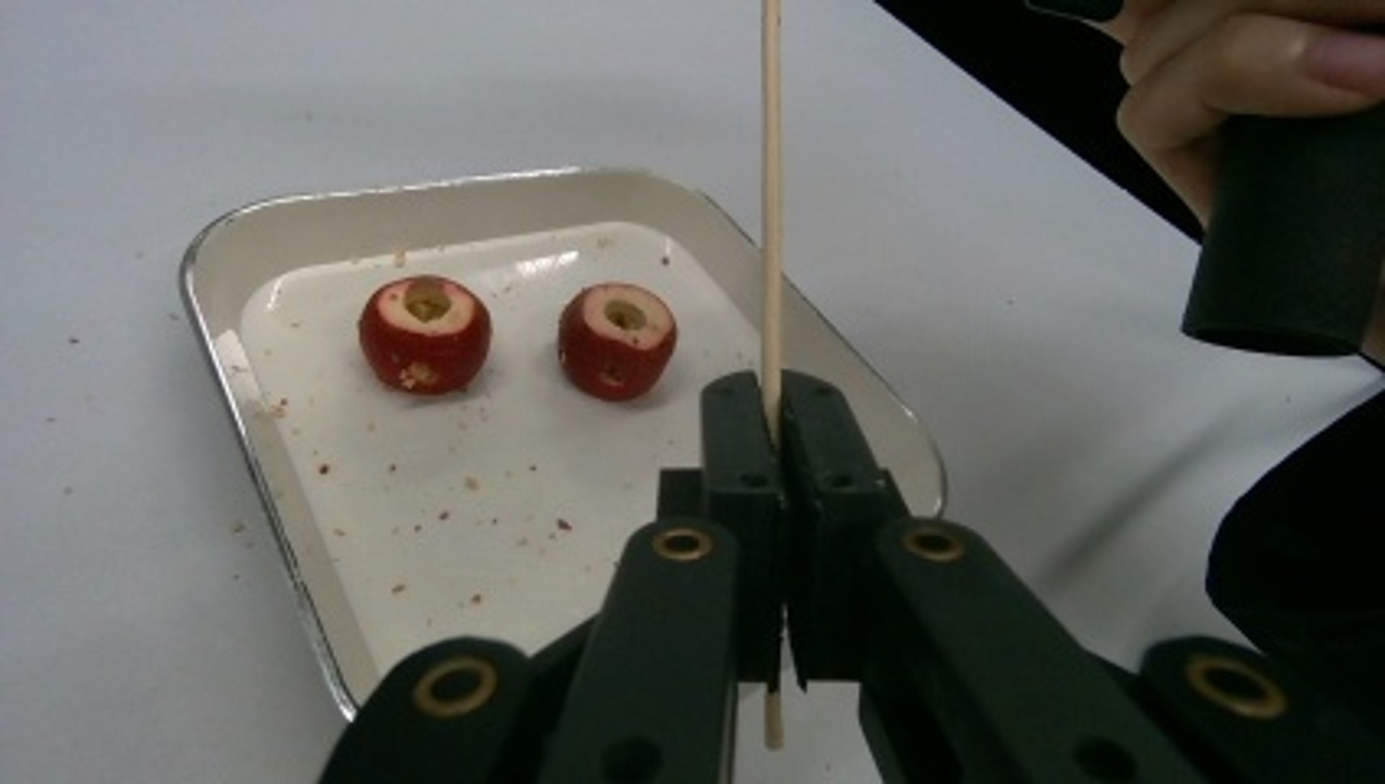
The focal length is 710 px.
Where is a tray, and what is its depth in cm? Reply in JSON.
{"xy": [458, 504], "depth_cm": 15.3}
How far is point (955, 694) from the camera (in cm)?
5.3
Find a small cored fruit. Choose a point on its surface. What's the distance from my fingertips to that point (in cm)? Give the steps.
Where the fingertips would meet: pixel (753, 439), depth: about 11.4 cm
Small cored fruit: pixel (426, 318), depth: about 16.6 cm
Forward = object depth - fingertip depth = 16.6 - 11.4 = 5.2 cm
Right of the fingertips: about -7.2 cm
Down from the fingertips: about -2.5 cm
Distance = sqrt(forward^2 + right^2 + down^2) = sqrt(5.2^2 + (-7.2)^2 + (-2.5)^2) = 9.2 cm
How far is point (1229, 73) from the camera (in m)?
0.12
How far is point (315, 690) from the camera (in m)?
0.12
